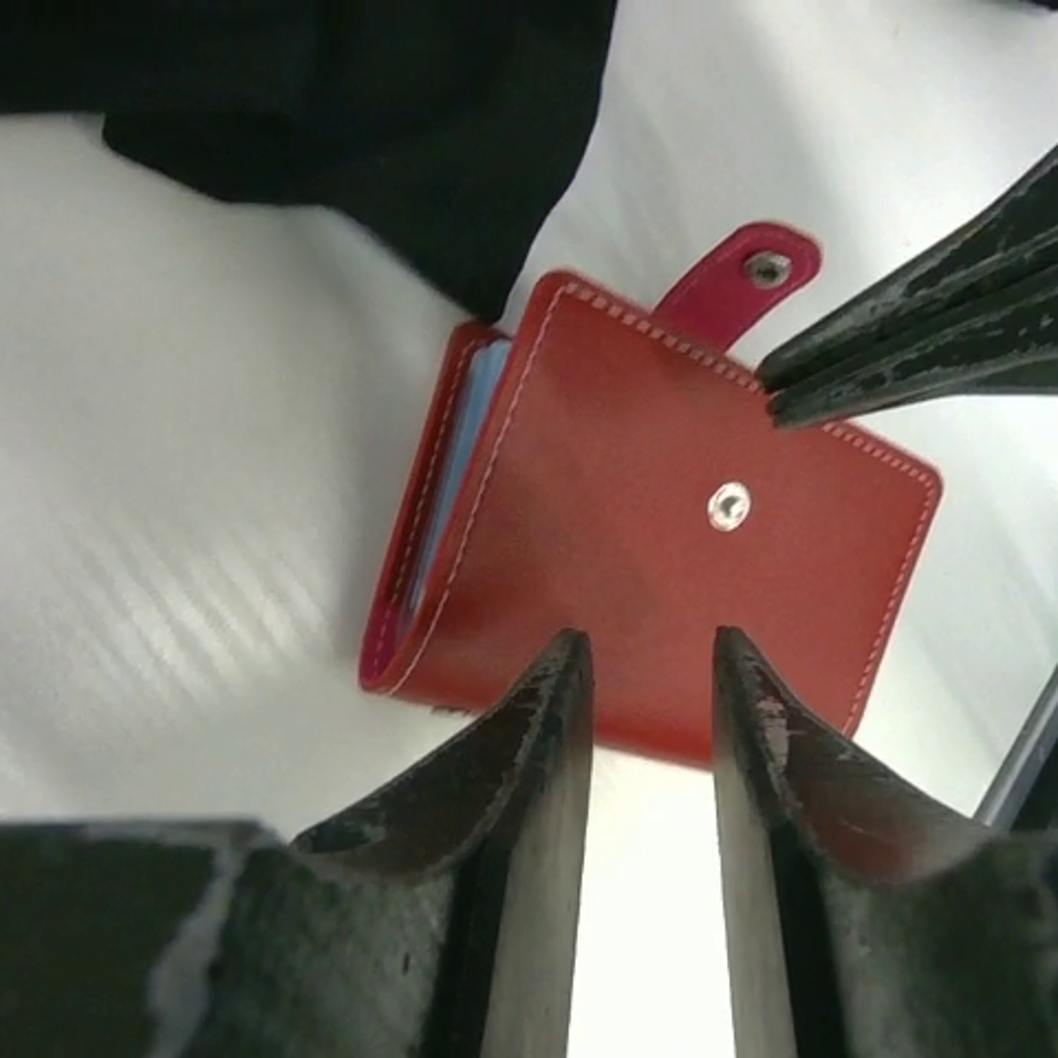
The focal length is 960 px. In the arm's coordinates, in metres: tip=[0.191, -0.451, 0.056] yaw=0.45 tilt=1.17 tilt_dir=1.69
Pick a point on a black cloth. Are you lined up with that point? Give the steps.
Black cloth: at (397, 111)
Spot straight below the gripper: (504, 662)
Gap right in the picture ≈ -0.032 m
Gap up in the picture ≈ 0.099 m
Picture right, in the arm's axes = (cos(yaw), sin(yaw)) = (cos(0.45), sin(0.45)) = (0.900, 0.435)
Picture up, in the arm's axes = (-sin(yaw), cos(yaw)) = (-0.435, 0.900)
Move = gap right × picture right + gap up × picture up = -0.032 × (0.900, 0.435) + 0.099 × (-0.435, 0.900) = (-0.072, 0.075) m
New position = tip + move = (0.191, -0.451) + (-0.072, 0.075) = (0.119, -0.376) m
Length of the move = √((-0.072)² + 0.075²) = 0.104 m
Lined up (within 0.02 m)? 0.104 ≥ 0.02, so no
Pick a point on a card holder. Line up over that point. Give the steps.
Card holder: at (644, 519)
Spot straight below the gripper: (504, 662)
Gap right in the picture ≈ 0.010 m
Gap up in the picture ≈ 0.024 m
Picture right, in the arm's axes = (cos(yaw), sin(yaw)) = (cos(0.45), sin(0.45)) = (0.900, 0.435)
Picture up, in the arm's axes = (-sin(yaw), cos(yaw)) = (-0.435, 0.900)
Move = gap right × picture right + gap up × picture up = 0.010 × (0.900, 0.435) + 0.024 × (-0.435, 0.900) = (-0.001, 0.026) m
New position = tip + move = (0.191, -0.451) + (-0.001, 0.026) = (0.190, -0.425) m
Length of the move = √((-0.001)² + 0.026²) = 0.026 m
Lined up before moving (within 0.02 m)? 0.026 ≥ 0.02, so no
